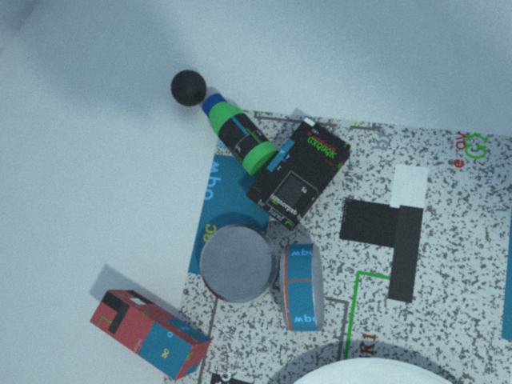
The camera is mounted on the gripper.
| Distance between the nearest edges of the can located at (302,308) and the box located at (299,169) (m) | 0.019m |
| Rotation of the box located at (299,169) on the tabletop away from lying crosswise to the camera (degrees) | 51 deg |
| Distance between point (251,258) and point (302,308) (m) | 0.088m |
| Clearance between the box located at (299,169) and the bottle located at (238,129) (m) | 0.005m |
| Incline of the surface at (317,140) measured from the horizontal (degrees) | 0 deg |
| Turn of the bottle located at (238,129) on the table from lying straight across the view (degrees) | 51 deg |
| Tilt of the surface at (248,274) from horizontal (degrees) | 0 deg |
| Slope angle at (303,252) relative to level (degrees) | 48 deg |
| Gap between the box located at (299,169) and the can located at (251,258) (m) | 0.021m |
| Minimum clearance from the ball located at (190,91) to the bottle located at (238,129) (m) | 0.015m |
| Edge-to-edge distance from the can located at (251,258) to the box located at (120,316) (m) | 0.047m |
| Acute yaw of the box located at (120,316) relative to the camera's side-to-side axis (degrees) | 29 deg |
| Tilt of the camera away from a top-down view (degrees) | 18 deg |
